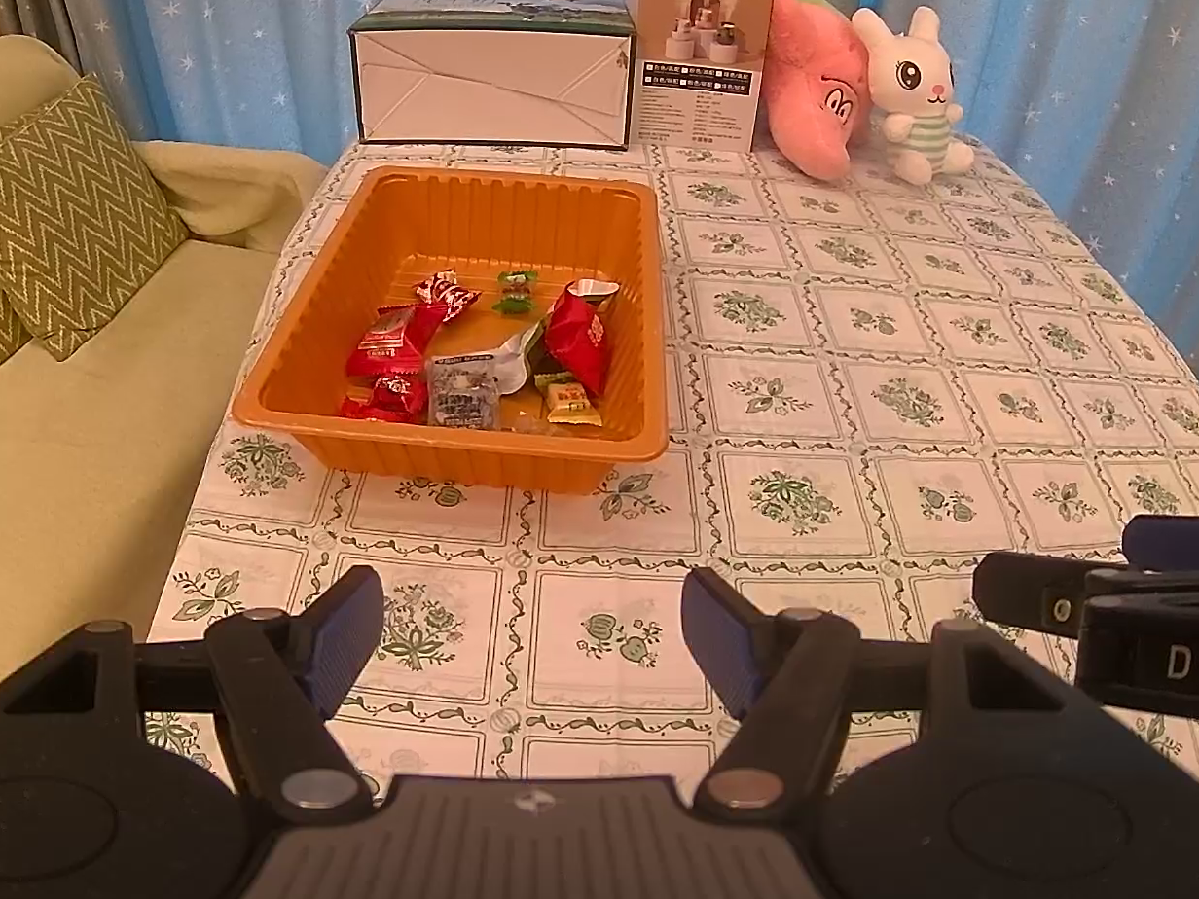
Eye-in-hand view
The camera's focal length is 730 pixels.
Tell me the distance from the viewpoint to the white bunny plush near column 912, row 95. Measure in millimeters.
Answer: Depth: 619 mm.
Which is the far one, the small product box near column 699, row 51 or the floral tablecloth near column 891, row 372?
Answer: The more distant is the small product box.
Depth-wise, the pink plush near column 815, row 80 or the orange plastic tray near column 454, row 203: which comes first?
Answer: The orange plastic tray, by the look of it.
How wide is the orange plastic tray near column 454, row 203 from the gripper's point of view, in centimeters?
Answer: I'd put it at 21.4 cm.
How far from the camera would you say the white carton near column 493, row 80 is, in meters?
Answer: Around 0.652 m.
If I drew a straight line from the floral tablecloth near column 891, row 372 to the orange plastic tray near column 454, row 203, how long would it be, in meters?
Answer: Somewhere around 0.341 m.
